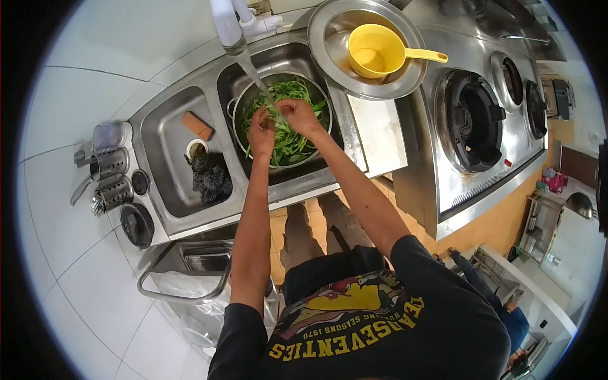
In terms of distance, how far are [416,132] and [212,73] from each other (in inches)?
26.08

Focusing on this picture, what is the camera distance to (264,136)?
43.2cm

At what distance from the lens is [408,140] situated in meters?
0.587

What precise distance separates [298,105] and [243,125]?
0.964 feet

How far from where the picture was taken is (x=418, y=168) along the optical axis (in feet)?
1.951

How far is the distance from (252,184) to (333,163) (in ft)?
0.566

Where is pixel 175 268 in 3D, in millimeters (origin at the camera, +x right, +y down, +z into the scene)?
(-794, 448, 823)

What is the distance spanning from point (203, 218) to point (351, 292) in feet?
1.771

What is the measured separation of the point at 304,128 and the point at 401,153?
348 mm

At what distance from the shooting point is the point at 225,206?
59.1 cm

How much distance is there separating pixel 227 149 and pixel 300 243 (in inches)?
16.37

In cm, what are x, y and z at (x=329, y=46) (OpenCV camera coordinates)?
(4.1, -42.6, 46.4)

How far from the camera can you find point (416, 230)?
1.412 metres

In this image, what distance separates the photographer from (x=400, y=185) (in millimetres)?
786

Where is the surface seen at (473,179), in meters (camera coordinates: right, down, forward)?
(0.623, -0.038, 0.581)

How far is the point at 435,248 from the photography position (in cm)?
149.3

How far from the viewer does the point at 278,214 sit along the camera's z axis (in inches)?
55.75

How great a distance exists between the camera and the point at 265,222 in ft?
1.215
